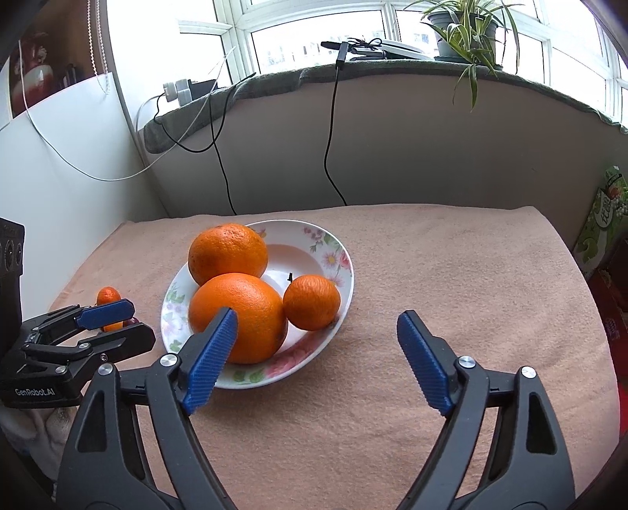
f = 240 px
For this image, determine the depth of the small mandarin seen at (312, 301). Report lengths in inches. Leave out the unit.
5.7
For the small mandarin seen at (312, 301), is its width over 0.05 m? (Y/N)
N.
